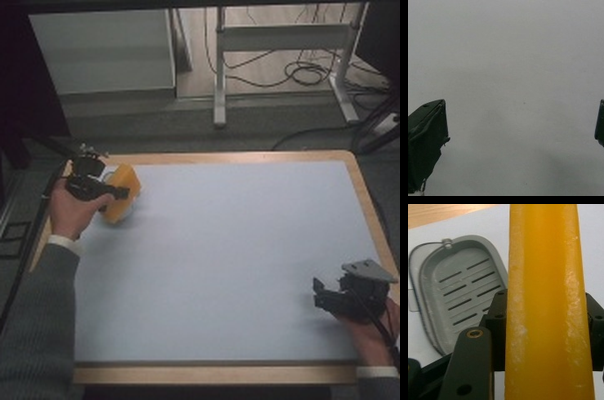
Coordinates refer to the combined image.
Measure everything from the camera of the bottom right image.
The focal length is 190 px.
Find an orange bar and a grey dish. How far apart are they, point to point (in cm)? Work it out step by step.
Orange bar: at (546, 312), depth ≈ 7.5 cm
Grey dish: at (452, 286), depth ≈ 19.0 cm
Difference across the image ≈ 8.7 cm
Depth difference = 19.0 - 7.5 = 11.5 cm
Total distance = √(difference across the image² + depth difference²) = √(8.7² + 11.5²) = 14.4 cm
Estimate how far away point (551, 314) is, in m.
0.075
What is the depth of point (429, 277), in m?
0.191
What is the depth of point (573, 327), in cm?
7.4
